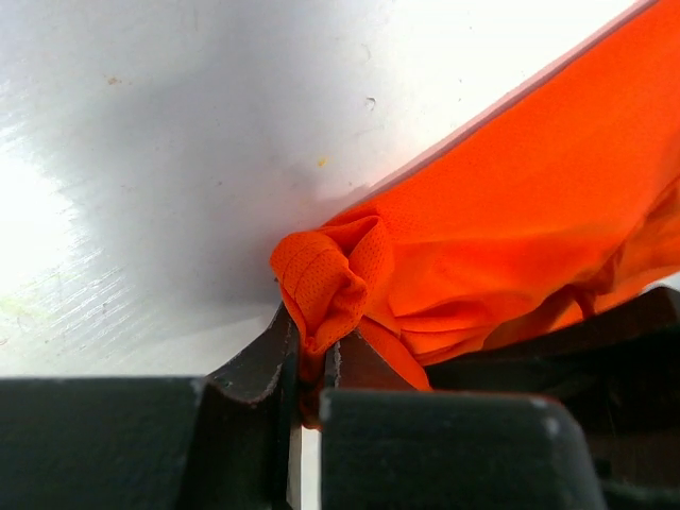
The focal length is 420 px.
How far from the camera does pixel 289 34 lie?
0.318ft

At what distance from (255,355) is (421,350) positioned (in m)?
0.118

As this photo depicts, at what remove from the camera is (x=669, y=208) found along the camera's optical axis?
0.206 m

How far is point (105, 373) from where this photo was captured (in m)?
0.132

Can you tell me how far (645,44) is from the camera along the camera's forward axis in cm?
14.3

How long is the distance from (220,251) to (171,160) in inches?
1.25

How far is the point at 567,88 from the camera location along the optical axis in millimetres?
144

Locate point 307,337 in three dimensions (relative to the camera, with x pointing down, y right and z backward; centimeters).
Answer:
(2.0, -0.8, -10.5)

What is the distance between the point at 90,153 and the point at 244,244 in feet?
0.157

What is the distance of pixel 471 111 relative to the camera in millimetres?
135

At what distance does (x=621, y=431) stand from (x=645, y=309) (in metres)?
0.053

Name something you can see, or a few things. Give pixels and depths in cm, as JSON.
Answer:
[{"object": "bare white table", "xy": [159, 128], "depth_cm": 9.7}]

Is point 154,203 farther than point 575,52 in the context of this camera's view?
No

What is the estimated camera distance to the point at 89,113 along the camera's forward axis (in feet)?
0.290

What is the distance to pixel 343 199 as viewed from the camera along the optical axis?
13.4 cm

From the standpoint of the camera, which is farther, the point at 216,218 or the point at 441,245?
the point at 441,245

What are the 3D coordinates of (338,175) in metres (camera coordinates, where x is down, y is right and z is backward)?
(-0.025, 0.000, -0.127)

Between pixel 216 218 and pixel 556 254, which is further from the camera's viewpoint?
pixel 556 254
